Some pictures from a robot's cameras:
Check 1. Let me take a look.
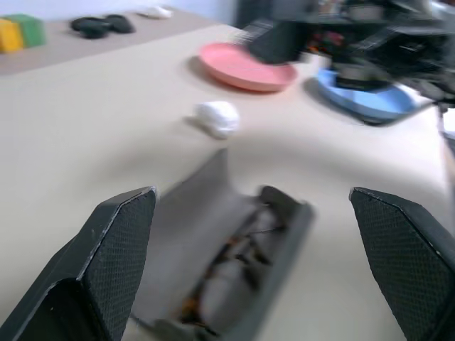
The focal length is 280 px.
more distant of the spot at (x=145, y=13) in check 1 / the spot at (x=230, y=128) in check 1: the spot at (x=145, y=13) in check 1
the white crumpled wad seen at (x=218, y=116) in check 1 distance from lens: 13.6 inches
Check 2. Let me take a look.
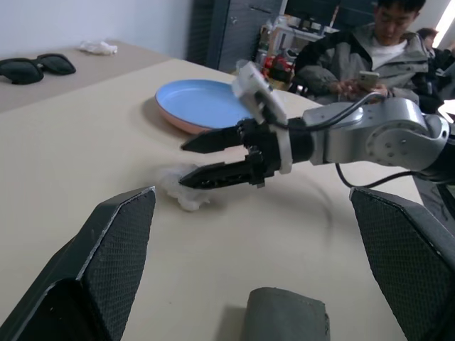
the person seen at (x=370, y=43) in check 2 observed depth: 49.6 inches
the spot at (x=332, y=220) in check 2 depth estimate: 13.0 inches
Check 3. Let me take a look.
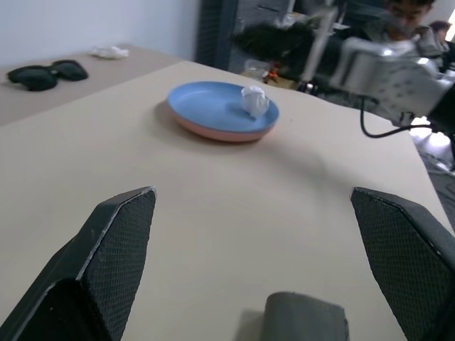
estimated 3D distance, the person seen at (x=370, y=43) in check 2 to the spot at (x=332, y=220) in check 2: 49.2 inches
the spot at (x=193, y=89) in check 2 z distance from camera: 21.7 inches
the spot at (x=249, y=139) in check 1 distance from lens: 14.2 inches
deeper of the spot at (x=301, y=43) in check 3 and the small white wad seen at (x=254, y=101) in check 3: the small white wad seen at (x=254, y=101) in check 3
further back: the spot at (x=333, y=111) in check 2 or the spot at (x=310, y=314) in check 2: the spot at (x=333, y=111) in check 2
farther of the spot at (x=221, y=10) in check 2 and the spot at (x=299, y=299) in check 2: the spot at (x=221, y=10) in check 2
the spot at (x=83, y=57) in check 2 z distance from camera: 24.9 inches
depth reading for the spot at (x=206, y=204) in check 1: 10.3 inches
